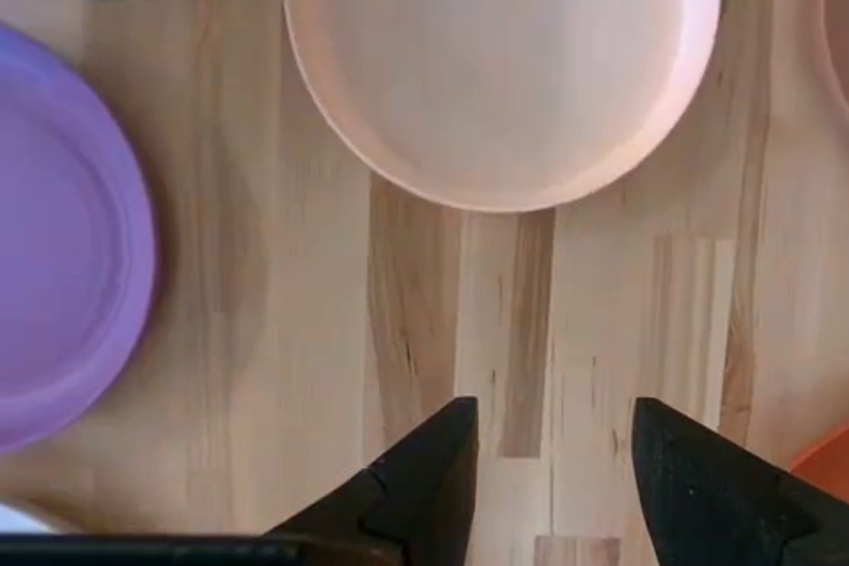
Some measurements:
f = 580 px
Q1. Is the purple plate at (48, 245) to the gripper's left or to its right?
A1. left

Q2. Approach-axis distance from fingertips to the purple plate, please.
A2. 6.6 in

